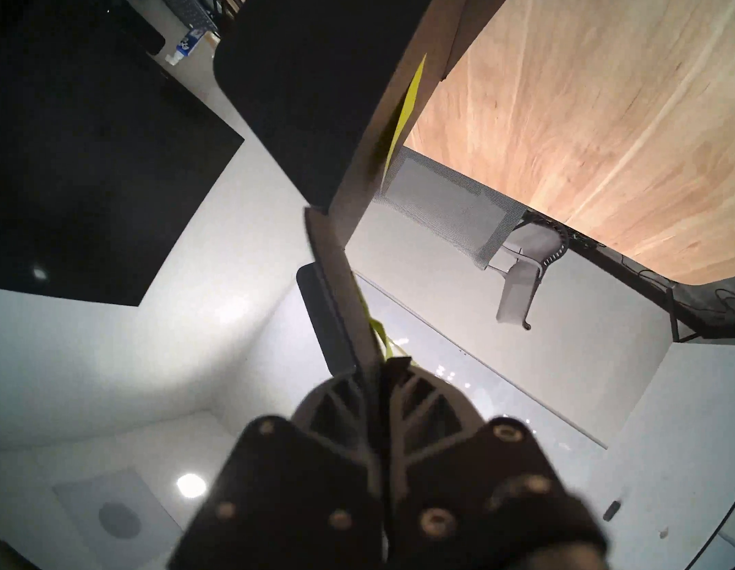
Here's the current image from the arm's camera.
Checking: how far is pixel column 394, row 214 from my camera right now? roughly 2.761m
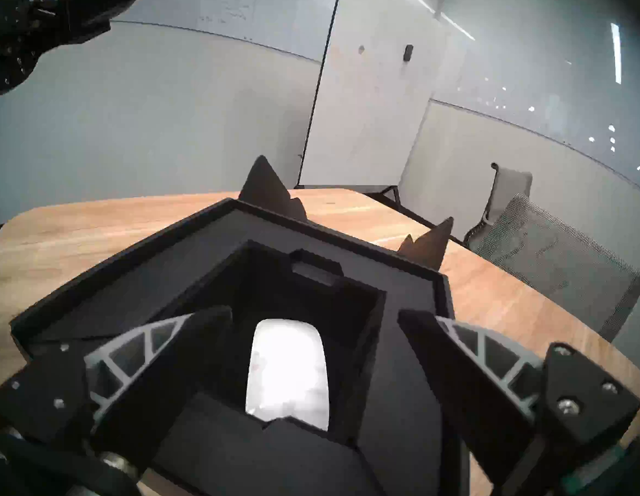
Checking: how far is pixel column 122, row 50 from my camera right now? roughly 1.101m
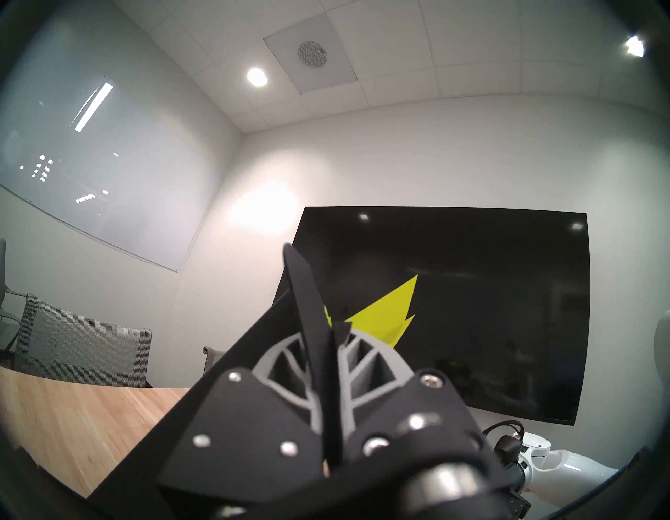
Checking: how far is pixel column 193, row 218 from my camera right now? roughly 2.559m
